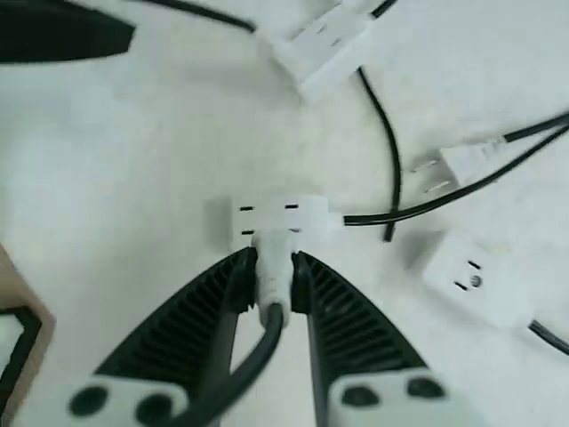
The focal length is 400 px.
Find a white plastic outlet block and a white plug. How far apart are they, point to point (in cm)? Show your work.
White plastic outlet block: pixel (303, 213), depth ≈ 19.8 cm
White plug: pixel (463, 273), depth ≈ 18.9 cm
Offset in the image plane ≈ 8.0 cm
Depth offset = 19.8 - 18.9 = 0.9 cm
Distance = √(offset in the image plane² + depth offset²) = √(8.0² + 0.9²) = 8.1 cm
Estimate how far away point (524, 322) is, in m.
0.188
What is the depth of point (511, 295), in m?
0.187
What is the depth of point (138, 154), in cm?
21.6
